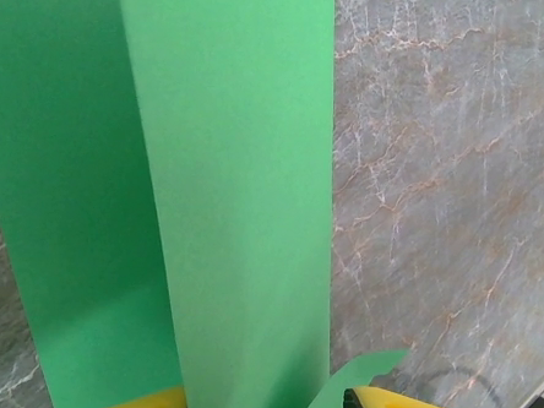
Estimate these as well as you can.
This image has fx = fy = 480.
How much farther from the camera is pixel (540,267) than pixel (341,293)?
6.6 in
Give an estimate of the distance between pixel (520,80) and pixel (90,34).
8.4 in
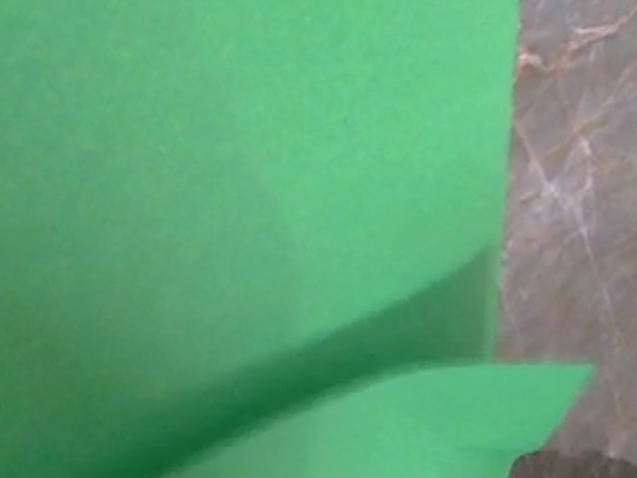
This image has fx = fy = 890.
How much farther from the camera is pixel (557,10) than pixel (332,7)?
1.0 in
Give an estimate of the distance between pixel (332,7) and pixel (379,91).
0.4 in
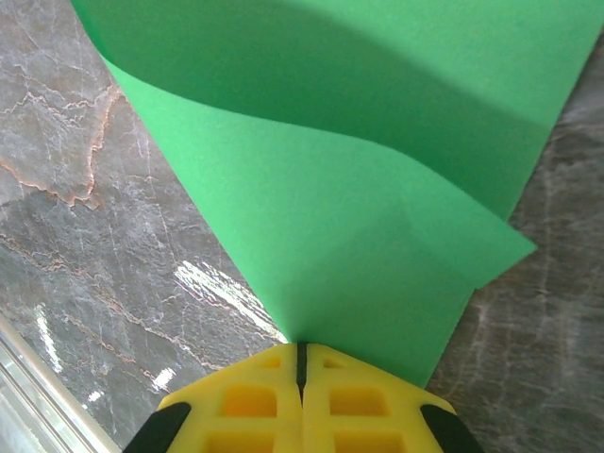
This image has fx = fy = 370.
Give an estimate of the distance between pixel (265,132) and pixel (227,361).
2.8 in
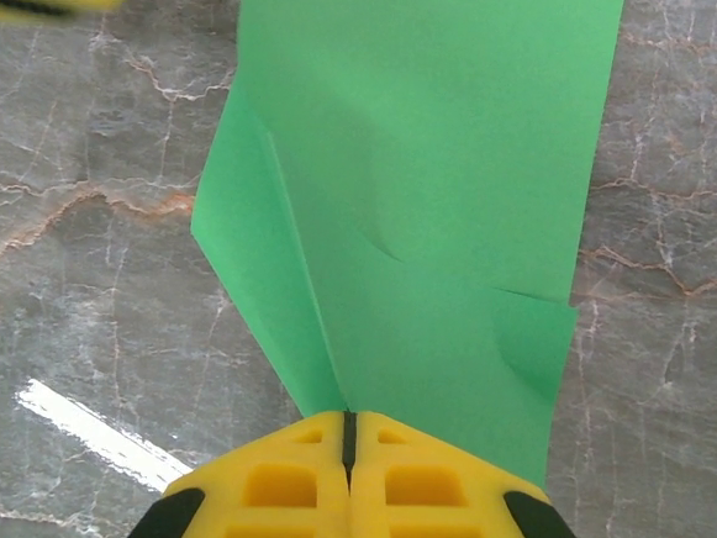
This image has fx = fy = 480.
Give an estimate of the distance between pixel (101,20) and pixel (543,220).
5.1 in
